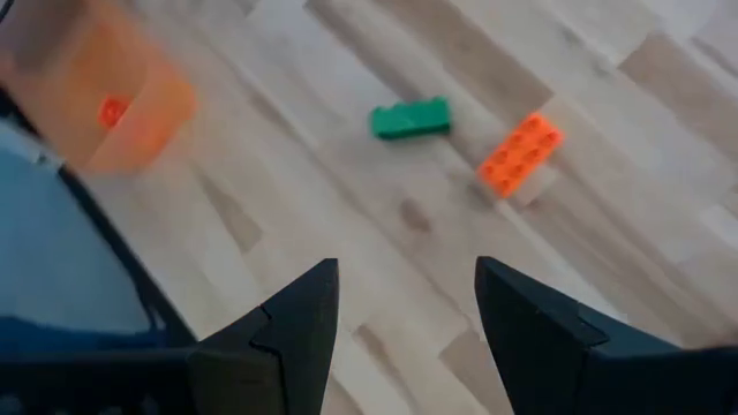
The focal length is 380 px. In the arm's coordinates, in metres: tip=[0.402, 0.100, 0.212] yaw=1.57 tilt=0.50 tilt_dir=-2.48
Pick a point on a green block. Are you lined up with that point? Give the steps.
Green block: pixel (409, 119)
Spot straight below the gripper: (470, 237)
Error right in the image ≈ -0.046 m
Error up in the image ≈ 0.098 m
Image right, in the arm's axes = (cos(yaw), sin(yaw)) = (cos(1.57), sin(1.57)) = (0.001, 1.000)
Image up, in the arm's axes = (-sin(yaw), cos(yaw)) = (-1.000, 0.001)
Move = error right · image right + error up · image up = -0.046 · (0.001, 1.000) + 0.098 · (-1.000, 0.001) = (-0.098, -0.046) m
Target = tip + move = (0.402, 0.100) + (-0.098, -0.046) = (0.304, 0.054) m
Length of the move = √((-0.098)² + (-0.046)²) = 0.108 m
Lined up (within 0.02 m)? 0.108 ≥ 0.02, so no
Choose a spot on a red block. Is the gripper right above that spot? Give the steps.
Red block: pixel (521, 152)
Spot straight below the gripper: (470, 237)
Error right in the image ≈ 0.040 m
Error up in the image ≈ 0.068 m
Image right, in the arm's axes = (cos(yaw), sin(yaw)) = (cos(1.57), sin(1.57)) = (0.001, 1.000)
Image up, in the arm's axes = (-sin(yaw), cos(yaw)) = (-1.000, 0.001)
Move = error right · image right + error up · image up = 0.040 · (0.001, 1.000) + 0.068 · (-1.000, 0.001) = (-0.068, 0.040) m
Target = tip + move = (0.402, 0.100) + (-0.068, 0.040) = (0.334, 0.140) m
Length of the move = √((-0.068)² + 0.040²) = 0.079 m
Lined up (within 0.02 m)? 0.079 ≥ 0.02, so no
